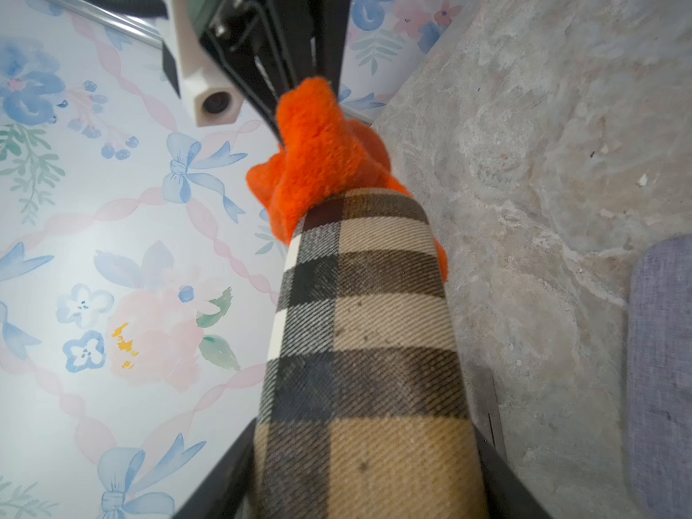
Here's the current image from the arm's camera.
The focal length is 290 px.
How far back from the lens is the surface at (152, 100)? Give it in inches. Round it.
25 in
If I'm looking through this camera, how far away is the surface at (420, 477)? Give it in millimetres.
63 mm
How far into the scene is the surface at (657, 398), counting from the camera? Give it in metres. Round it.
0.16 m
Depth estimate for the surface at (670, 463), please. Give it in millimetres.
150 mm
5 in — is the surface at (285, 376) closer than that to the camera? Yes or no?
yes
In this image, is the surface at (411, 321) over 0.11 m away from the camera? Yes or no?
no
